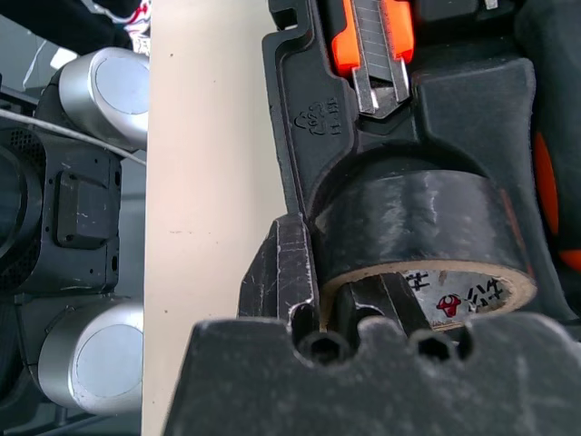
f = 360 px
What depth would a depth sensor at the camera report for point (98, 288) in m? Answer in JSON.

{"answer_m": 0.320}

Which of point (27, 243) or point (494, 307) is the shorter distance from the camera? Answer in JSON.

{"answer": "point (494, 307)"}

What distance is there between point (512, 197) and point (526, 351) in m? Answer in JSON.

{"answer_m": 0.069}

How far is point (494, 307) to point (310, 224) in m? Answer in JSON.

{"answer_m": 0.051}

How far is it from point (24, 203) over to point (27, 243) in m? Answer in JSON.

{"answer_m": 0.032}

